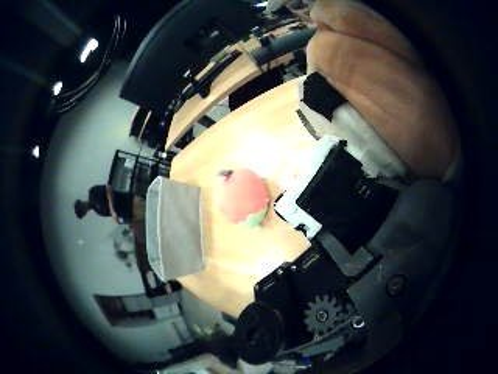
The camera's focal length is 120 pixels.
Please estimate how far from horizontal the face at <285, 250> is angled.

0 degrees

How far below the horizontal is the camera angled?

55 degrees

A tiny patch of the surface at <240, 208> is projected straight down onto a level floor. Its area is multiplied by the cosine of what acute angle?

33 degrees

